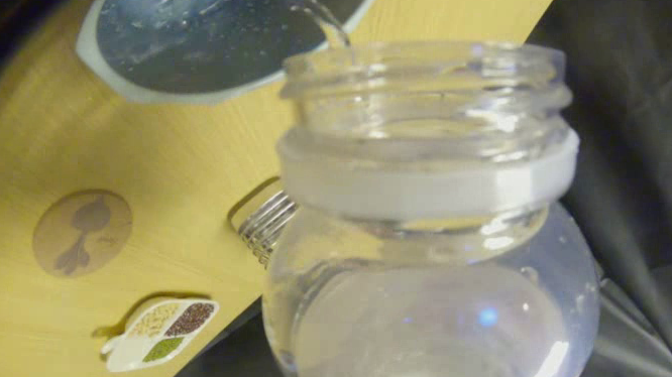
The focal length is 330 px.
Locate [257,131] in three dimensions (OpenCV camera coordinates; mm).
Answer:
(-71, -60, 288)

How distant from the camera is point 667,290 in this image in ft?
1.782

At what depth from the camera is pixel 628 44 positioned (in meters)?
0.429

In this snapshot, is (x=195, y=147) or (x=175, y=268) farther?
(x=175, y=268)

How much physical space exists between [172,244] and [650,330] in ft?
4.272

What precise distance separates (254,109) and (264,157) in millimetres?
68

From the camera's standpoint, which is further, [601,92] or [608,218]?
[608,218]

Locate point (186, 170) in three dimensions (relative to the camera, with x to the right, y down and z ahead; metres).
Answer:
(-0.127, -0.024, 0.259)

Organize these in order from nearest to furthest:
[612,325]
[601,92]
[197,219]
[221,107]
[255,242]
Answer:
1. [221,107]
2. [197,219]
3. [255,242]
4. [601,92]
5. [612,325]

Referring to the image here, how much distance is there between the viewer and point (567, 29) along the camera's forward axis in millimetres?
527

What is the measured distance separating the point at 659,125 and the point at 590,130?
0.175 meters

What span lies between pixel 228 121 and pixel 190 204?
92 millimetres

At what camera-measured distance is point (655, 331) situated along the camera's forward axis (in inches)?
23.75

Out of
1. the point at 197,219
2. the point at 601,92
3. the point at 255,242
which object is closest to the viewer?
the point at 197,219

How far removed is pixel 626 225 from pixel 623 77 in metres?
0.458

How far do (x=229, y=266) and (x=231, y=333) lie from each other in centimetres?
33.6

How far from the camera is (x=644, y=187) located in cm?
53.7

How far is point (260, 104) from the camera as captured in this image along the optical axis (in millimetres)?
266

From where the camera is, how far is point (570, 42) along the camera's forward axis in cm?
54.2

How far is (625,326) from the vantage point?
633 millimetres

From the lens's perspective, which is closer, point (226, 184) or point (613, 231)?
point (226, 184)

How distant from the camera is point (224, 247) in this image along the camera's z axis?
37.4cm

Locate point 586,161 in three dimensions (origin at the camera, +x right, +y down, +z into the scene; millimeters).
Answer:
(594, -113, 647)
